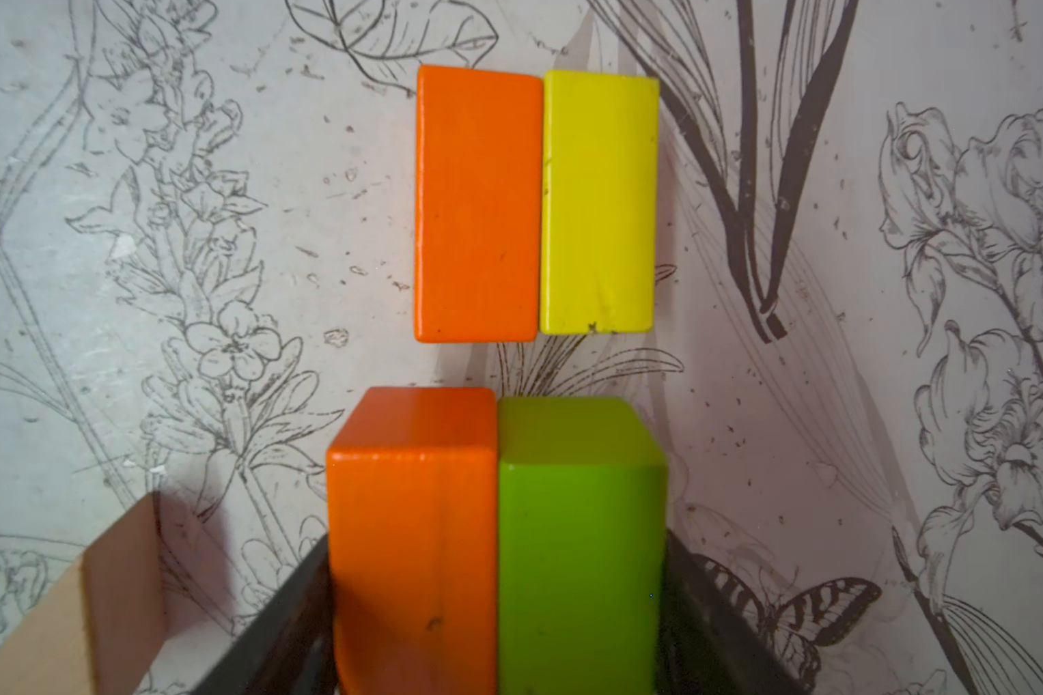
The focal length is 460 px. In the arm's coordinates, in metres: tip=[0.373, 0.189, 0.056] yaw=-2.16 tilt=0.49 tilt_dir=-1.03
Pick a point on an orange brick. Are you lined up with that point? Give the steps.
Orange brick: at (475, 204)
Where the gripper would land: (499, 558)
Error right in the picture: about -0.003 m
Error up in the picture: about 0.070 m
Picture right, in the arm's axes = (cos(yaw), sin(yaw)) = (cos(-2.16), sin(-2.16)) = (-0.556, -0.831)
Picture up, in the arm's axes = (-sin(yaw), cos(yaw)) = (0.831, -0.556)
Move = error right * picture right + error up * picture up = -0.003 * (-0.556, -0.831) + 0.070 * (0.831, -0.556) = (0.060, -0.036) m
Target = tip + move = (0.373, 0.189) + (0.060, -0.036) = (0.433, 0.153) m
Length of the move = sqrt(0.060^2 + (-0.036)^2) = 0.070 m
Lined up (within 0.02 m)? 0.070 >= 0.02, so no
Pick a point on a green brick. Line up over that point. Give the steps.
Green brick: at (582, 555)
Where the gripper would land: (499, 558)
Error right in the picture: about 0.011 m
Error up in the picture: about 0.009 m
Picture right, in the arm's axes = (cos(yaw), sin(yaw)) = (cos(-2.16), sin(-2.16)) = (-0.556, -0.831)
Picture up, in the arm's axes = (-sin(yaw), cos(yaw)) = (0.831, -0.556)
Move = error right * picture right + error up * picture up = 0.011 * (-0.556, -0.831) + 0.009 * (0.831, -0.556) = (0.001, -0.014) m
Target = tip + move = (0.373, 0.189) + (0.001, -0.014) = (0.374, 0.175) m
Length of the move = sqrt(0.001^2 + (-0.014)^2) = 0.014 m
Already lined up (within 0.02 m)? 0.014 < 0.02, so yes
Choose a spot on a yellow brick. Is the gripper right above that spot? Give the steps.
Yellow brick: at (598, 201)
Where the gripper would land: (499, 558)
Error right in the picture: about 0.029 m
Error up in the picture: about 0.072 m
Picture right, in the arm's axes = (cos(yaw), sin(yaw)) = (cos(-2.16), sin(-2.16)) = (-0.556, -0.831)
Picture up, in the arm's axes = (-sin(yaw), cos(yaw)) = (0.831, -0.556)
Move = error right * picture right + error up * picture up = 0.029 * (-0.556, -0.831) + 0.072 * (0.831, -0.556) = (0.044, -0.064) m
Target = tip + move = (0.373, 0.189) + (0.044, -0.064) = (0.417, 0.125) m
Length of the move = sqrt(0.044^2 + (-0.064)^2) = 0.078 m
Lined up (within 0.02 m)? 0.078 >= 0.02, so no
